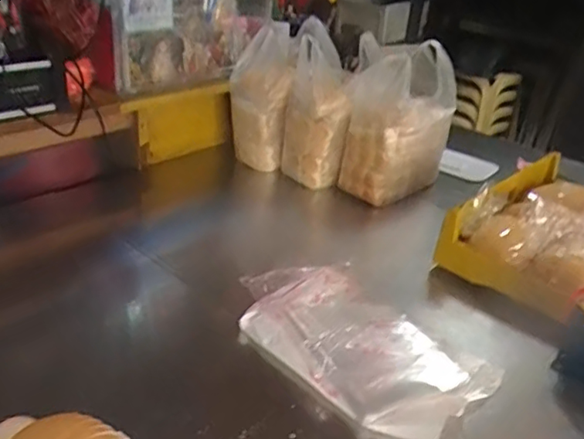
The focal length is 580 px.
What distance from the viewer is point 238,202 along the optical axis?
1.404m

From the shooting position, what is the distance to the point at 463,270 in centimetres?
104.4

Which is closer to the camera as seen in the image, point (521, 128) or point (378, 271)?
point (378, 271)

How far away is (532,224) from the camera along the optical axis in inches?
38.53

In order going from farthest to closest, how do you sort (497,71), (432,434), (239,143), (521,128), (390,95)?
(521,128) → (497,71) → (239,143) → (390,95) → (432,434)

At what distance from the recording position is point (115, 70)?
1147mm

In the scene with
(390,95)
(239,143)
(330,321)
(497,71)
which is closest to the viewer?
(330,321)

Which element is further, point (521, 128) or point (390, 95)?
point (521, 128)

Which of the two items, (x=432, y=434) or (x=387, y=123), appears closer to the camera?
(x=432, y=434)

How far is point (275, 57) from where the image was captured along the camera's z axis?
1.269 meters

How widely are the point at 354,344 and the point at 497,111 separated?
1845 millimetres

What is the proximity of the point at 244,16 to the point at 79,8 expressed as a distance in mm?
429

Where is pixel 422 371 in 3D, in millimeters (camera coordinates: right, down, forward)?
(189, 219, 836)

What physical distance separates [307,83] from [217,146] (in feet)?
1.195

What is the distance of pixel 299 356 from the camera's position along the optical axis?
798 mm

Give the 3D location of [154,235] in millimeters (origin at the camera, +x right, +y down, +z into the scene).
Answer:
(-319, 37, 1347)

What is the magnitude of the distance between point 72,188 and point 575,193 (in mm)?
1048

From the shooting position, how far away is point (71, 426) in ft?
1.994

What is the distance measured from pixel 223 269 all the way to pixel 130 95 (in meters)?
0.513

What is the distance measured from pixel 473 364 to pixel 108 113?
2.716 feet

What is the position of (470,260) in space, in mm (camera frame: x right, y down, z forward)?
(317, 72, 1033)

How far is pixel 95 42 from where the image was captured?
3.544 ft

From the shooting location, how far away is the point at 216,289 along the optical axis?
1.537 metres
